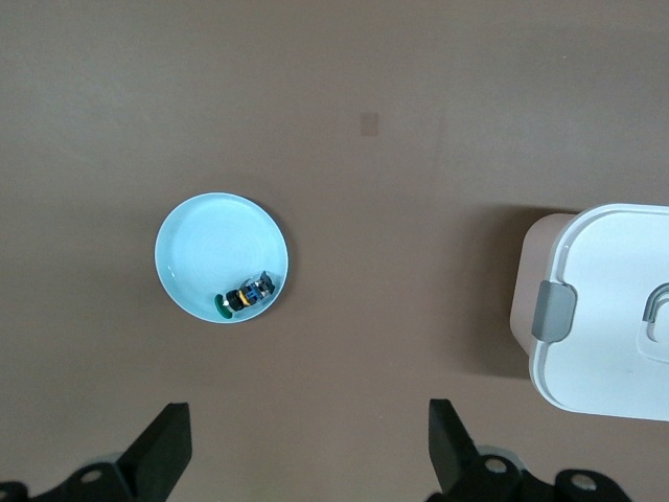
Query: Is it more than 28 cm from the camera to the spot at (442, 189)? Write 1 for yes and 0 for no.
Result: 1
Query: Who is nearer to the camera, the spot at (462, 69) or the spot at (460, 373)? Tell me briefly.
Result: The spot at (462, 69), I think.
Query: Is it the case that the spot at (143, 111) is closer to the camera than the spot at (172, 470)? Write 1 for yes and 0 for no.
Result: 0
